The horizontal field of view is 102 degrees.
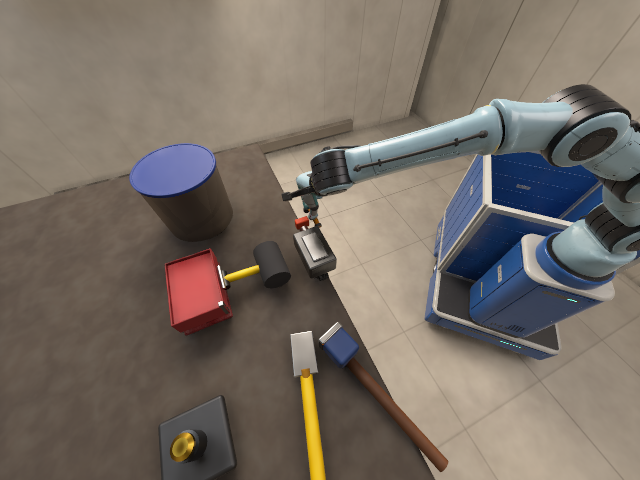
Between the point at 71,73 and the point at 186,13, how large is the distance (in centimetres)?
70.5

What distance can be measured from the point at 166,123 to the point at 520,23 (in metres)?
2.37

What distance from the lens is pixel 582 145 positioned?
0.43m

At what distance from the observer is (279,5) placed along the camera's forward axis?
155.1 cm

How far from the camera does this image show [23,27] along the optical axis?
48.06 inches

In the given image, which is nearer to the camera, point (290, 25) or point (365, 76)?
point (290, 25)

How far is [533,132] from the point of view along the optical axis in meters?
0.43

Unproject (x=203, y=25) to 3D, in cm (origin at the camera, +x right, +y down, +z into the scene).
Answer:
(-66.8, -123.0, 147.7)

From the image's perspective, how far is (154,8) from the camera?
1349 mm

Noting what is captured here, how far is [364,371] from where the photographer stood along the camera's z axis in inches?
22.62

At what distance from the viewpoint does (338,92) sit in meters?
2.12

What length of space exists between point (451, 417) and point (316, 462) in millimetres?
953

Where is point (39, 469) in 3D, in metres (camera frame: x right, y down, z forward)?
(-0.542, 0.444, 0.498)

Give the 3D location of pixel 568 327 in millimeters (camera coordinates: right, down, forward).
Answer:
(1318, 464, 1365)

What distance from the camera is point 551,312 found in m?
0.93

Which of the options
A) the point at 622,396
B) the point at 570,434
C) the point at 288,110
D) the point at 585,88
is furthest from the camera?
the point at 288,110

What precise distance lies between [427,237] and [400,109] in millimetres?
1492

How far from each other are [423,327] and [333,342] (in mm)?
980

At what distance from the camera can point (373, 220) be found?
5.939 ft

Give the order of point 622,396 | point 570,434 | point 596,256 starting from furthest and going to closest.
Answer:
point 622,396 → point 570,434 → point 596,256

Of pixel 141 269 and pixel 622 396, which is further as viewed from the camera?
pixel 622 396

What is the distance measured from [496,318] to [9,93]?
264.0cm

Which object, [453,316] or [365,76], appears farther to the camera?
[365,76]
